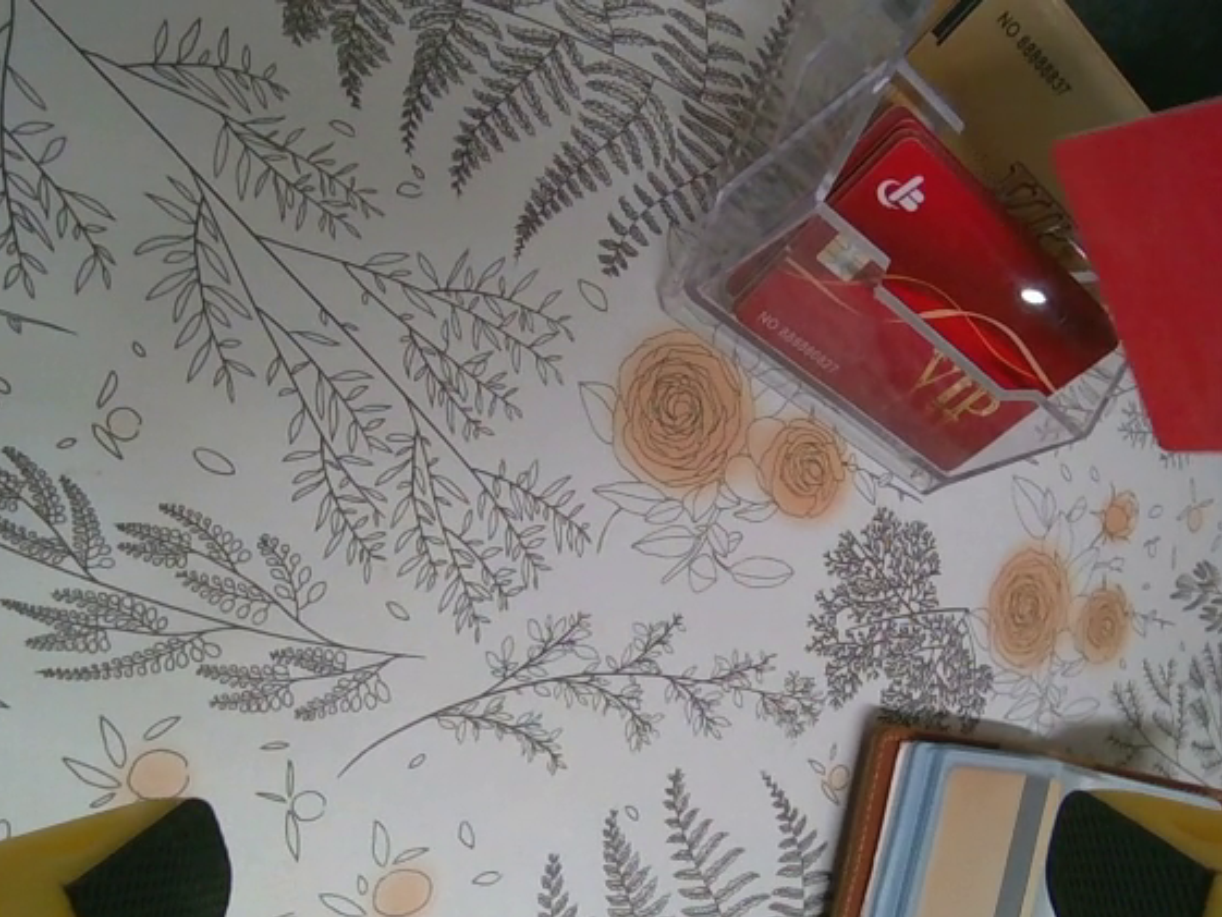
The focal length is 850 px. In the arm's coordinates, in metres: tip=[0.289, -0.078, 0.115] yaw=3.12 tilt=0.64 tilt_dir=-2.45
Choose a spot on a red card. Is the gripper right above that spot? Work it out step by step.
Red card: pixel (1201, 262)
Where the gripper would land: (401, 665)
Error right in the image ≈ 0.119 m
Error up in the image ≈ 0.078 m
Image right, in the arm's axes = (cos(yaw), sin(yaw)) = (cos(3.12), sin(3.12)) = (-1.000, 0.022)
Image up, in the arm's axes = (-sin(yaw), cos(yaw)) = (-0.022, -1.000)
Move = error right × image right + error up × image up = 0.119 × (-1.000, 0.022) + 0.078 × (-0.022, -1.000) = (-0.121, -0.075) m
Goal = tip + move = (0.289, -0.078) + (-0.121, -0.075) = (0.168, -0.153) m
Length of the move = √((-0.121)² + (-0.075)²) = 0.142 m
Lined up (within 0.02 m)? 0.142 ≥ 0.02, so no
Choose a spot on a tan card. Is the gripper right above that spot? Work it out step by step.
Tan card: pixel (983, 874)
Where the gripper would land: (401, 665)
Error right in the image ≈ 0.173 m
Error up in the image ≈ -0.083 m
Image right, in the arm's axes = (cos(yaw), sin(yaw)) = (cos(3.12), sin(3.12)) = (-1.000, 0.022)
Image up, in the arm's axes = (-sin(yaw), cos(yaw)) = (-0.022, -1.000)
Move = error right × image right + error up × image up = 0.173 × (-1.000, 0.022) + (-0.083) × (-0.022, -1.000) = (-0.171, 0.087) m
Goal = tip + move = (0.289, -0.078) + (-0.171, 0.087) = (0.118, 0.009) m
Length of the move = √((-0.171)² + 0.087²) = 0.192 m
Lined up (within 0.02 m)? 0.192 ≥ 0.02, so no
